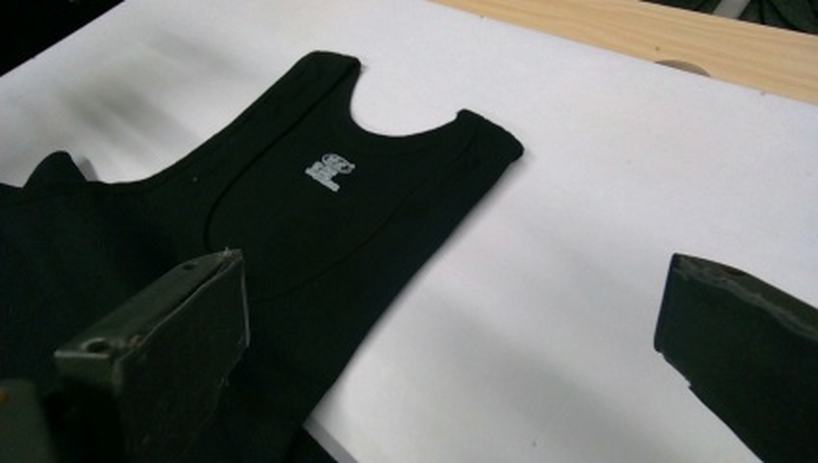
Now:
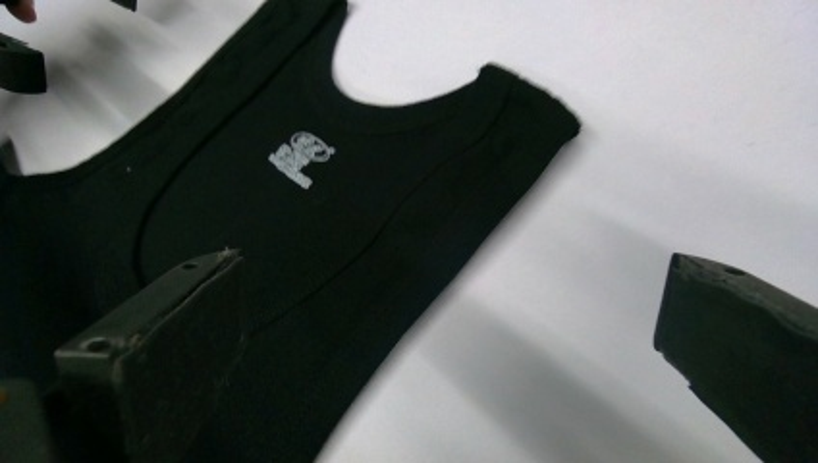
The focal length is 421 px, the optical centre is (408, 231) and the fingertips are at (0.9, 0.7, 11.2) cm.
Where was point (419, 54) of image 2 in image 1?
[414, 102]
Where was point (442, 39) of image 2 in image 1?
[431, 92]
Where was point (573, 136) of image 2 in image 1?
[518, 156]
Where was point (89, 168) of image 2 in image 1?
[162, 179]
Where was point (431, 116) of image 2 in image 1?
[423, 143]
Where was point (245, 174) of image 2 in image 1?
[288, 182]
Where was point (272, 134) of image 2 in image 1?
[308, 154]
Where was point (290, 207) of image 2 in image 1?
[323, 204]
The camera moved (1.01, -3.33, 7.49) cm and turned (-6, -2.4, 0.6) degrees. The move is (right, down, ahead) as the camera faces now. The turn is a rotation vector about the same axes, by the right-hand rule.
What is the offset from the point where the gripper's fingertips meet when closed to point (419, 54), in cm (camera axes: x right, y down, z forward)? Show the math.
In image 1: (414, 102)
Lens distortion: small
Corrected for the turn = (414, 102) rotated by (6, 2.4, -0.6) degrees = (431, 52)
Parallax in x = 431 - 419 = 12 px
Pixels from centre = 431 - 408 = 23 px
Depth = (focal length * move right - pixels from centre * move ahead) / parallax = (421 * 1.01 - 23 * 7.49) / 12 = (425.21 - 172.27) / 12 = 252.94 / 12 = 21.1 cm
Right of the camera = (x - centre x) * depth / focal length = (419 - 408) * 21.1 / 421 = 0.6 cm
Down from the camera = (y - centre y) * depth / focal length = (54 - 231) * 21.1 / 421 = -8.9 cm
From the fingertips = (right, down, depth) - fingertips = (0.6, -8.9, 21.1) - (0.9, 0.7, 11.2) = (-0.3, -9.6, 9.9) cm
Between the fingers? no
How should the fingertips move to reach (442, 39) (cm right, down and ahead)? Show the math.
In image 1: (431, 92)
Lens distortion: small
Corrected for the turn = (431, 92) rotated by (6, 2.4, -0.6) degrees = (448, 40)
Parallax in x = 448 - 442 = 6 px, too small to triangulate
Depth by eye ~ 21.2 cm
Right of the camera = (x - centre x) * depth / focal length = (442 - 408) * 21.2 / 421 = 1.7 cm
Down from the camera = (y - centre y) * depth / focal length = (39 - 231) * 21.2 / 421 = -9.7 cm
From the fingertips = (right, down, depth) - fingertips = (1.7, -9.7, 21.2) - (0.9, 0.7, 11.2) = (0.8, -10.4, 10.0) cm
Between the fingers? no
